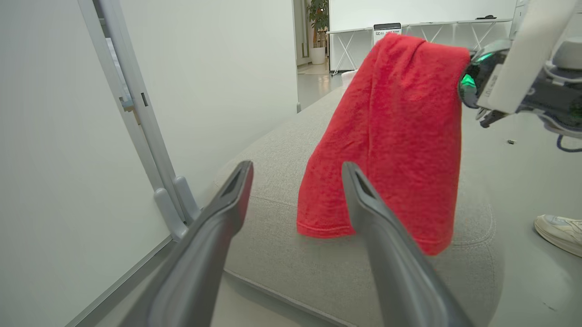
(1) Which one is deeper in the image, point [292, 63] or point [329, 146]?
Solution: point [292, 63]
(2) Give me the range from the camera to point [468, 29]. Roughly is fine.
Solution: 2571 millimetres
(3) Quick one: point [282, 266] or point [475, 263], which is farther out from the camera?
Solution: point [282, 266]
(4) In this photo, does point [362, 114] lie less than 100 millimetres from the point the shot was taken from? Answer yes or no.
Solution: no
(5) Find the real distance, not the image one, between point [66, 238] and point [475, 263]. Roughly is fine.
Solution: 714 millimetres
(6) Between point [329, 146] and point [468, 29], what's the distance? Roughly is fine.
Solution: 3480 millimetres
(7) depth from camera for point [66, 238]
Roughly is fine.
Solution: 433 millimetres
